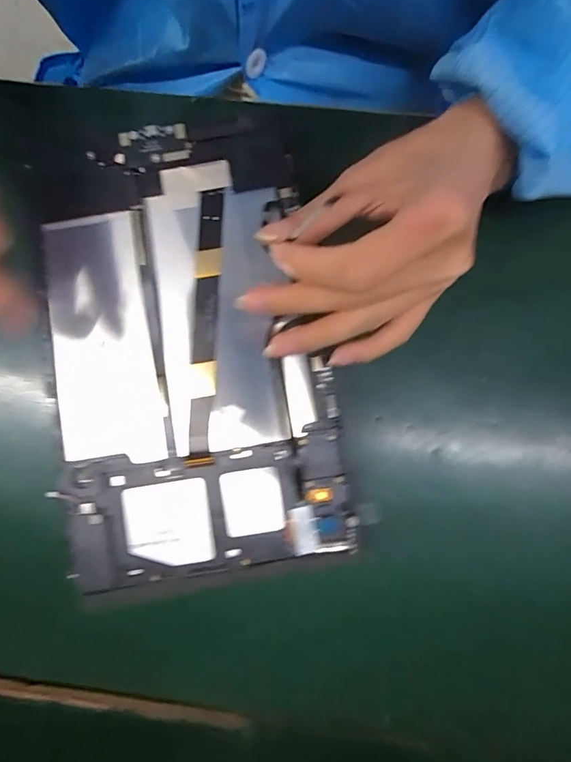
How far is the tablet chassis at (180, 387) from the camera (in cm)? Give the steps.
Endpoints: (134, 129), (217, 582)
True size ≈ 24.3 cm
Apparent size = √((217 − 134)² + (582 − 129)²) = 461 px
Focal length ≈ 430 px
Distance = focal length × true size ÷ apparent size = 430 × 24.3 ÷ 461 = 22.7 cm
